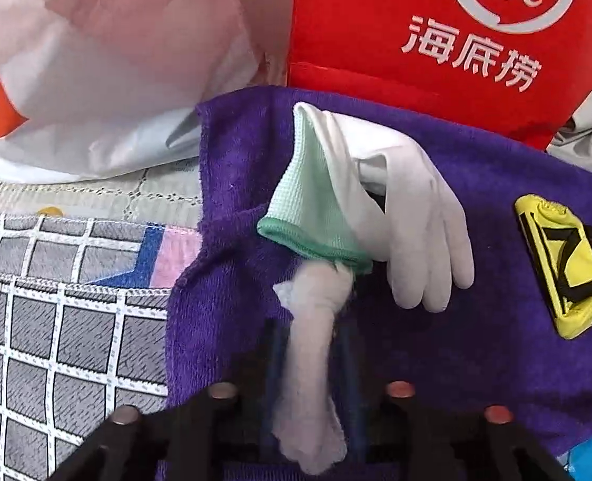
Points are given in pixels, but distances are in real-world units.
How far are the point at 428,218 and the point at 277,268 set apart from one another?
74mm

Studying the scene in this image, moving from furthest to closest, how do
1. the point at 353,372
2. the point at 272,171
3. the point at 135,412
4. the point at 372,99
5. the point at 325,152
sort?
the point at 372,99 → the point at 272,171 → the point at 325,152 → the point at 353,372 → the point at 135,412

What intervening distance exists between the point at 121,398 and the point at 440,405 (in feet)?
0.543

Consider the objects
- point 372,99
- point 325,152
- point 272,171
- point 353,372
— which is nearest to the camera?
point 353,372

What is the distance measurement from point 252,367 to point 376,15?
0.595ft

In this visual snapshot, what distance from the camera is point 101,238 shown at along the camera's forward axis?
0.169 meters

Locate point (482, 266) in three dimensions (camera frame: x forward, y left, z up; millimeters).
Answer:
(182, -119, -16)

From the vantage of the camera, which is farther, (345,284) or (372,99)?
(372,99)

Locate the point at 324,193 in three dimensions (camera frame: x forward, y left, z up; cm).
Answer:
(13.8, -1.2, 2.0)

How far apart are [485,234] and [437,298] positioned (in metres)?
0.077

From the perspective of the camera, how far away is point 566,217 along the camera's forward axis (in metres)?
0.182

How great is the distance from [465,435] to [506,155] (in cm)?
21.2

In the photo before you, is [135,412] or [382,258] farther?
[382,258]

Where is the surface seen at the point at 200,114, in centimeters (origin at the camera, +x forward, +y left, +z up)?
(16.1, 5.2, 6.8)

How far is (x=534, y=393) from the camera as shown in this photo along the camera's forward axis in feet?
0.481

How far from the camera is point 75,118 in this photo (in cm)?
12.0

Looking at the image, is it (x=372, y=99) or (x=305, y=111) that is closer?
(x=305, y=111)

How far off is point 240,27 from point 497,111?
0.596 feet

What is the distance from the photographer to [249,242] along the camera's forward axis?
0.439 ft

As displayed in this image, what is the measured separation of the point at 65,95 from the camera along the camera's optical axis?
10.3cm

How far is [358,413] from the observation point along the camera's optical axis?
7.3 cm

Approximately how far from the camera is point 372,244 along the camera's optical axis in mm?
150

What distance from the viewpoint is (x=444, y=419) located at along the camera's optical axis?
6.7 cm
